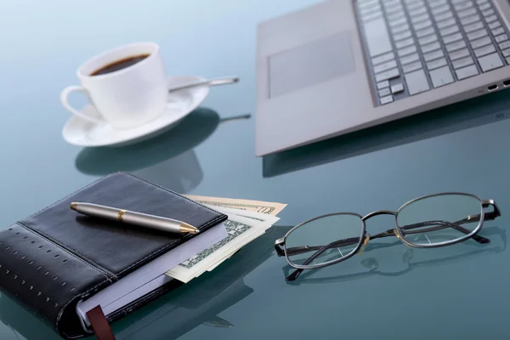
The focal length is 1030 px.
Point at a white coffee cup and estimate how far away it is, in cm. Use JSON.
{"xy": [123, 87], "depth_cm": 86.1}
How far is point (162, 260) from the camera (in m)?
0.65
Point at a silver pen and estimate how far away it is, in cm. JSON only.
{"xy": [135, 218], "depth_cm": 67.4}
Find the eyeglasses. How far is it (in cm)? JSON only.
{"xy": [409, 229], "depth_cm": 65.3}
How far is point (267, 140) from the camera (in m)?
0.80
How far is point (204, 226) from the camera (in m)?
0.66
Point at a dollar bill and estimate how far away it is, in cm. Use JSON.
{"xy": [226, 245], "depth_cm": 67.1}
